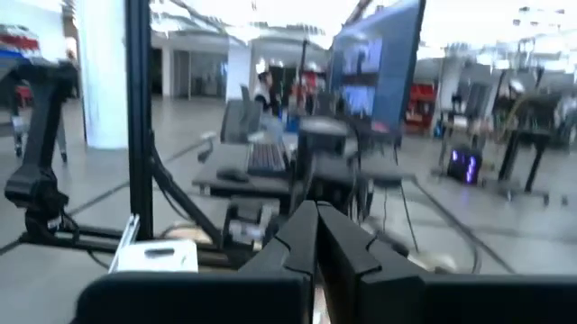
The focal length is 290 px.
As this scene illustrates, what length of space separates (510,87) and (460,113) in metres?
0.773

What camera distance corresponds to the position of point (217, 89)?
4780mm

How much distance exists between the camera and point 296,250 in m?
0.067

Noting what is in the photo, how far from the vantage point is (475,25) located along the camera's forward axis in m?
4.371

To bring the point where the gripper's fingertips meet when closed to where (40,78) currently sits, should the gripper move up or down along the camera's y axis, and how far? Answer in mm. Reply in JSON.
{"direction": "up", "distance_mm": 194}

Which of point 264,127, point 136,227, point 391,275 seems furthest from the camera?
point 264,127

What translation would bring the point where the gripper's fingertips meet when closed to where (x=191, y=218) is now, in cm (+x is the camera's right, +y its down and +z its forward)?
(-21.7, 10.0, 51.4)

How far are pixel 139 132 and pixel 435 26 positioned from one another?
16.558 feet

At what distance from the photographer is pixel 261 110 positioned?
351.7 cm

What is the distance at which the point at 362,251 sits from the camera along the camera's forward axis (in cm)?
6.7

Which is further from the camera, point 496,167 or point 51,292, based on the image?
point 496,167

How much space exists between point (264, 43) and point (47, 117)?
4003 millimetres

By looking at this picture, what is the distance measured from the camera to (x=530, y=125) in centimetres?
377.1

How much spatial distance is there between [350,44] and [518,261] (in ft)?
8.310

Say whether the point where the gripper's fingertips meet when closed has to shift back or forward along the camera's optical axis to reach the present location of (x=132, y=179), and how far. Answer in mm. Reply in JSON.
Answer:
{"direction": "forward", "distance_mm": 493}

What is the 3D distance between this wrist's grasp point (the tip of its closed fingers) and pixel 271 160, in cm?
109.0

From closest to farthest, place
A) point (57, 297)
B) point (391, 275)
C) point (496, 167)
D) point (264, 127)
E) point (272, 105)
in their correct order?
point (391, 275)
point (57, 297)
point (264, 127)
point (272, 105)
point (496, 167)

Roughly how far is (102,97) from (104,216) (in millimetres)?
2106

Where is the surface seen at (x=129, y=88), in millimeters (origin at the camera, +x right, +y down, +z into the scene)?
(-303, -141, 553)

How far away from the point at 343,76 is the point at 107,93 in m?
3.653

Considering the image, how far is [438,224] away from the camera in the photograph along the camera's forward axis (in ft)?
9.925

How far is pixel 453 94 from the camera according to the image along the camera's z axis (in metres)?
4.722

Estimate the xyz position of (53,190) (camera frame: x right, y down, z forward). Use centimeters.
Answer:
(-53.0, 6.3, 65.4)

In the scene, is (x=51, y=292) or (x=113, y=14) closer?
(x=51, y=292)

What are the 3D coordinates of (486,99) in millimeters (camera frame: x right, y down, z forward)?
(3136, -1003, 4609)

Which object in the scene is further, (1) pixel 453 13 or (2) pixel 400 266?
(1) pixel 453 13

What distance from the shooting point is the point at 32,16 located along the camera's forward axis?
4229 millimetres
